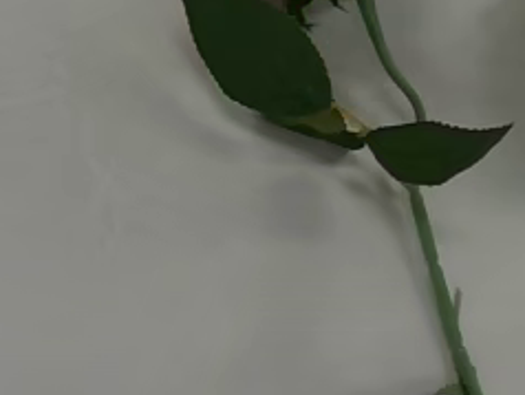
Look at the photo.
Give the depth of the thin green rose stem at [448, 312] relative to the camera.
34.8cm.

I'd like the real length of the big green leaf at [261, 58], please.
6.2cm.

Roughly how far is the big green leaf at [261, 58] from the thin green rose stem at [448, 312] in the actual scene?
12.8cm.

